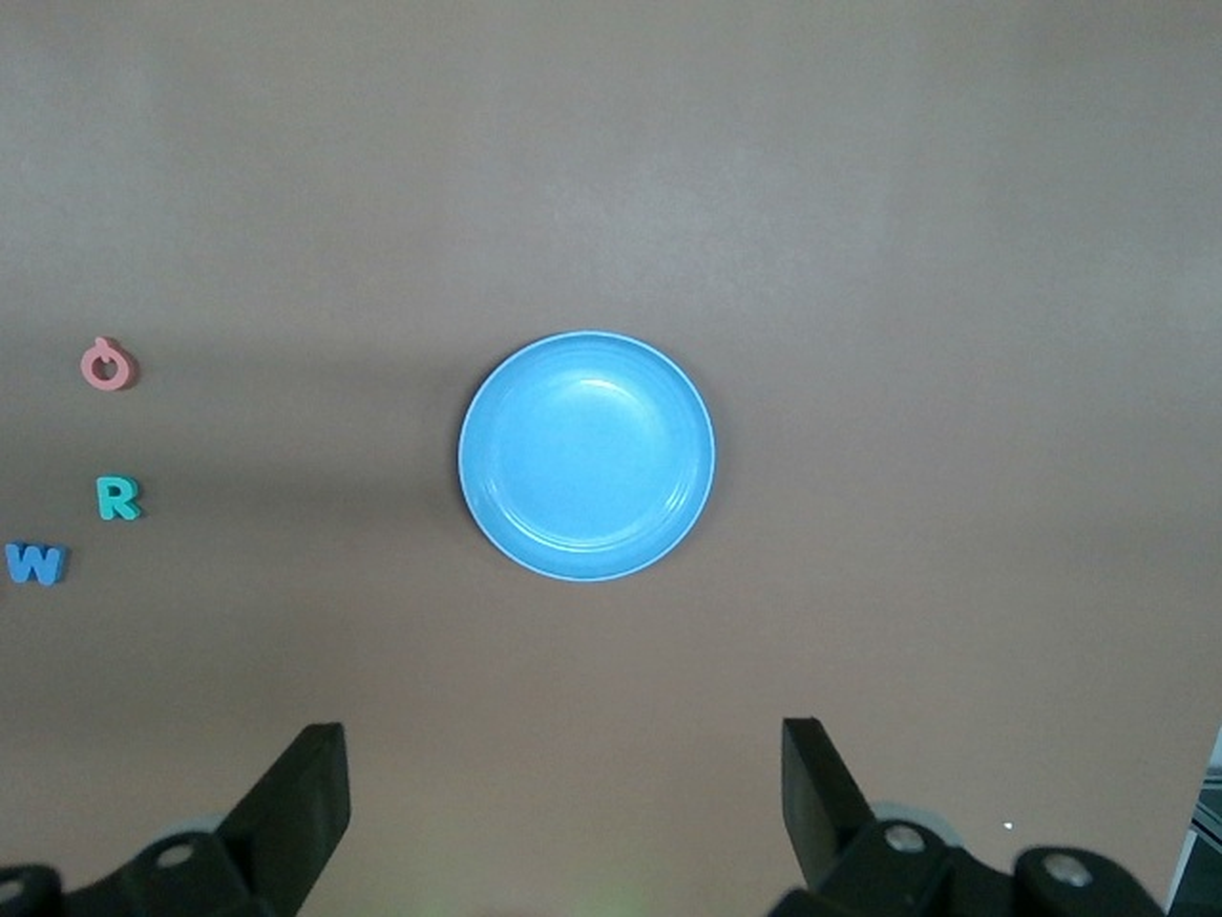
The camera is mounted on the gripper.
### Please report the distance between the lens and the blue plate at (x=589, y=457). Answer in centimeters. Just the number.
58.9

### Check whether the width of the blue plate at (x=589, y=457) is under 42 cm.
Yes.

